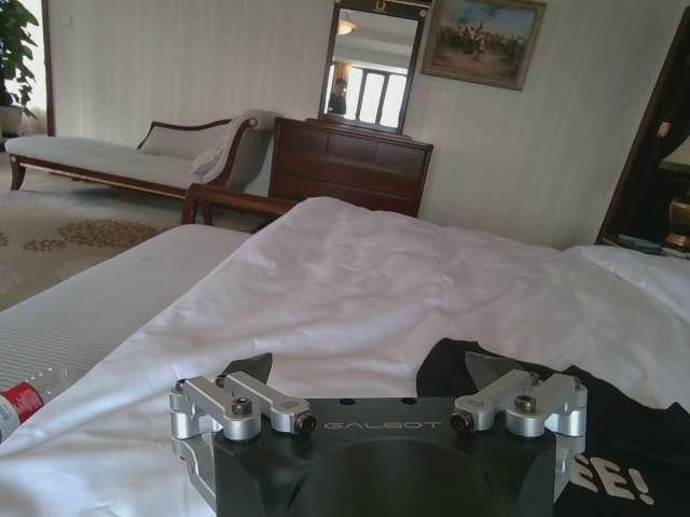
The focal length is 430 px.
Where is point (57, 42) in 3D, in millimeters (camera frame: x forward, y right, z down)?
(3522, -2407, -1844)

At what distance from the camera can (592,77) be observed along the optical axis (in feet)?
10.626

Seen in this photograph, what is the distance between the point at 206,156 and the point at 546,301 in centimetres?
272.5

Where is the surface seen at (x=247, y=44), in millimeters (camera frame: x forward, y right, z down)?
(3402, -797, -1761)

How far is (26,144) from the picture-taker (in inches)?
121.05

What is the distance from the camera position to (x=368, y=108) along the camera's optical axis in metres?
3.443

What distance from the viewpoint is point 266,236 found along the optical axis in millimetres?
1067

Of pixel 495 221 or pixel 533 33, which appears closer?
pixel 533 33

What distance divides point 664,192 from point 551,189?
79.0 centimetres

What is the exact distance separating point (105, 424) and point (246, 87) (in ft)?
11.615

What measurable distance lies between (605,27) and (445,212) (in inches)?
69.85

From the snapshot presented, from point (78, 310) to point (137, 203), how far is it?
2757 mm

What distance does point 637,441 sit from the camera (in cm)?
57.0

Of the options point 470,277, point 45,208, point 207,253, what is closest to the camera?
point 470,277

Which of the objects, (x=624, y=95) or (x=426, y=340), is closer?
(x=426, y=340)

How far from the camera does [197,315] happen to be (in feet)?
2.128

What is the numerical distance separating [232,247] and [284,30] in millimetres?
2537

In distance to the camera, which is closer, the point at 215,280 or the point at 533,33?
the point at 215,280

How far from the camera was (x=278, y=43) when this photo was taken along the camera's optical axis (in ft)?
11.080

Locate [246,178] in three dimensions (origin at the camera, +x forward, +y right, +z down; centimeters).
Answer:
(329.1, -77.5, -66.1)

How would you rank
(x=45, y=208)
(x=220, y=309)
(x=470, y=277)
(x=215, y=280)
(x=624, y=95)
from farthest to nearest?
(x=624, y=95)
(x=45, y=208)
(x=470, y=277)
(x=215, y=280)
(x=220, y=309)

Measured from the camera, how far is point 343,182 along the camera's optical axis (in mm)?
3184

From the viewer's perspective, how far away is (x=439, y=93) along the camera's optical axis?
3382mm
